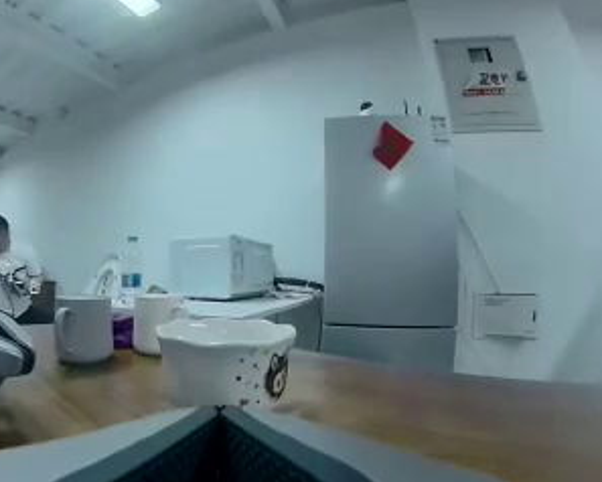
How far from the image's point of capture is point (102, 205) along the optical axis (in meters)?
2.341

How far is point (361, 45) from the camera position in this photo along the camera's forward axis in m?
1.851

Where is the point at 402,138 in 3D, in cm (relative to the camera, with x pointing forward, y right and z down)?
(119.0, 39.9, -39.4)

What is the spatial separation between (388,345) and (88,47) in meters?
3.180

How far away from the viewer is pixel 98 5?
5.599 ft

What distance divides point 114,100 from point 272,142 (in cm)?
183.6

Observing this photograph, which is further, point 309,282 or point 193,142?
point 193,142

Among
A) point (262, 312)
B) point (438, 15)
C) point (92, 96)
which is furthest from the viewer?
point (92, 96)

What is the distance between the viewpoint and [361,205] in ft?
3.874

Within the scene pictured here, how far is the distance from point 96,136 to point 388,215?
279.6 centimetres

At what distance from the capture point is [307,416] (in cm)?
25.4

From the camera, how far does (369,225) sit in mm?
1170

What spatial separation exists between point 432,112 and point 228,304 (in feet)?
4.621

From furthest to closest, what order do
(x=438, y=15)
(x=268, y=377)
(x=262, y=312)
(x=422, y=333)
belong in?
1. (x=438, y=15)
2. (x=422, y=333)
3. (x=262, y=312)
4. (x=268, y=377)

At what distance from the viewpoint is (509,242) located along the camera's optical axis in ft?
4.417

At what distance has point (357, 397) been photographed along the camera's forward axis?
303mm

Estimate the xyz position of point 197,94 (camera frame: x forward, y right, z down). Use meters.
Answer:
(2.201, -0.761, -1.170)

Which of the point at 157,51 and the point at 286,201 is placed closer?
the point at 286,201

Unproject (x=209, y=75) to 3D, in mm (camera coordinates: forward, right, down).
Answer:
(2195, -660, -1313)

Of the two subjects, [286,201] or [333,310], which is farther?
[286,201]

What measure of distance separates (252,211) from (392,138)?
1.020m

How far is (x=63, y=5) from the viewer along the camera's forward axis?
62.83 inches

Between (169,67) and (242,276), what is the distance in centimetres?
221.9
